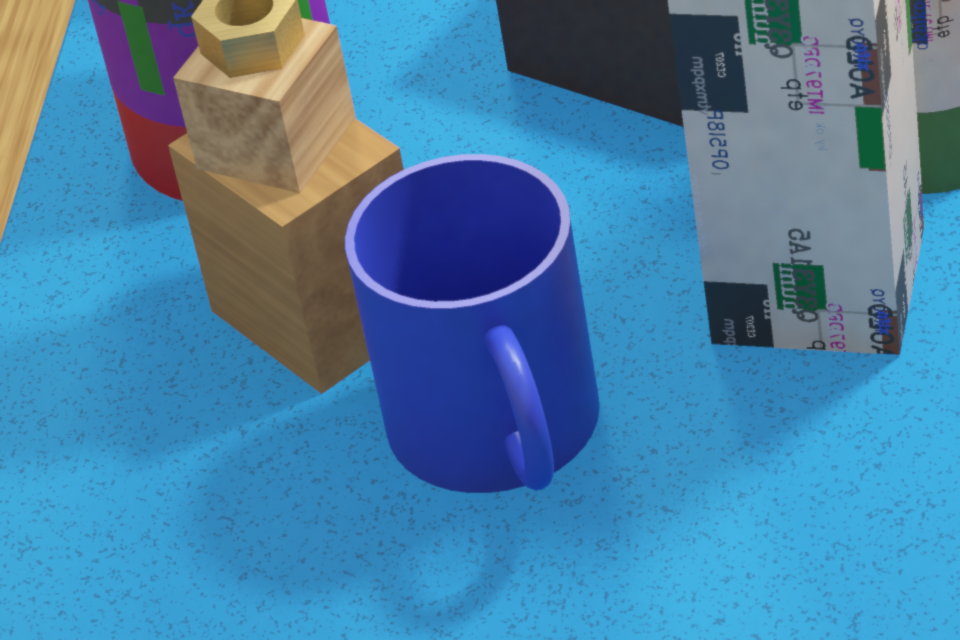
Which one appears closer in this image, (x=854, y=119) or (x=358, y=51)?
(x=854, y=119)

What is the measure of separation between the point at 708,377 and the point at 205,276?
0.192 m

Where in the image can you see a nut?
(248,34)

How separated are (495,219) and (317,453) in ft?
0.347

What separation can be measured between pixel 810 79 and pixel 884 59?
0.085 feet

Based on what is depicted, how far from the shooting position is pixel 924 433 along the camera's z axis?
1.210 metres

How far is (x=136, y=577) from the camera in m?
1.212

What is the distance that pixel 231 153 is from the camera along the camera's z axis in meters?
1.222

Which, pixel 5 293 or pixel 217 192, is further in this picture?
pixel 5 293

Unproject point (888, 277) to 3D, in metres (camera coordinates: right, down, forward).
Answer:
(0.142, -0.015, 1.213)

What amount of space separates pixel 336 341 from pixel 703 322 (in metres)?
0.133

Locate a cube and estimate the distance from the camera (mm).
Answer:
(269, 113), 1198 mm

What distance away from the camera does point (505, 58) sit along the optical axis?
4.559 feet

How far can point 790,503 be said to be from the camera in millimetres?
1195

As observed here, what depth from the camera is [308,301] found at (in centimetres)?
123.6

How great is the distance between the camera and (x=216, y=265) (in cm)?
127.6

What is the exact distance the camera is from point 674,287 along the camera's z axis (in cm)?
128.1

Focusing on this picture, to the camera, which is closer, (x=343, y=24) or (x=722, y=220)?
(x=722, y=220)

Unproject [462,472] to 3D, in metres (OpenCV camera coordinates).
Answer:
(-0.006, 0.053, 1.213)
